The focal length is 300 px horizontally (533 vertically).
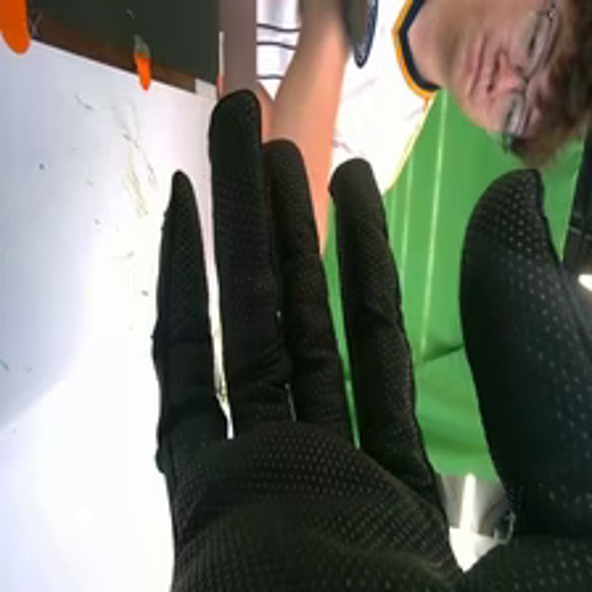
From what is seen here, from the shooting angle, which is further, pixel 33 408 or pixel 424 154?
pixel 424 154

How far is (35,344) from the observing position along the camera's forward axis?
142 millimetres

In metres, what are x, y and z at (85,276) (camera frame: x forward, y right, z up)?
(0.166, -0.119, 0.006)

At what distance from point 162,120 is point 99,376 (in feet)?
0.360

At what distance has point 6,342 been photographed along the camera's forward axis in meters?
0.130

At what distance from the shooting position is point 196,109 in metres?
0.262

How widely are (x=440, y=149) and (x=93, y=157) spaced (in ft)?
3.768

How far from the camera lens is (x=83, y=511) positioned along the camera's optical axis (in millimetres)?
176

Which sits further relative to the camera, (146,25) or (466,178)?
(466,178)

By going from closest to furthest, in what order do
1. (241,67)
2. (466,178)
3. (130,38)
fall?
(130,38) → (241,67) → (466,178)

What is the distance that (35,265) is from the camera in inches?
5.47

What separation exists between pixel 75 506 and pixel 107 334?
0.057 meters

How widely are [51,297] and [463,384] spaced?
1346 mm

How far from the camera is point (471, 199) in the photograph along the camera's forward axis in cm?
109.4

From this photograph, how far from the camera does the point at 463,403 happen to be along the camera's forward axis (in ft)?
4.023

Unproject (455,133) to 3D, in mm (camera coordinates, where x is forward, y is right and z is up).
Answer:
(1076, 569, 327)

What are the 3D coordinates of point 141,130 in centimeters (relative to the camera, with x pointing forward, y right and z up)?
(19.9, -10.6, 6.1)

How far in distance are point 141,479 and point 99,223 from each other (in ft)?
0.373

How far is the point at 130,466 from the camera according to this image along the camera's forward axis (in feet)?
0.692

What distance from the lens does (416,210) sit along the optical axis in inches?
44.36

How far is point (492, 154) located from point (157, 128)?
3.896 ft

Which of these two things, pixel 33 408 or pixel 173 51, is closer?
pixel 33 408

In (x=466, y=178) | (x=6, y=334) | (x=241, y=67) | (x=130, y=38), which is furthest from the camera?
(x=466, y=178)
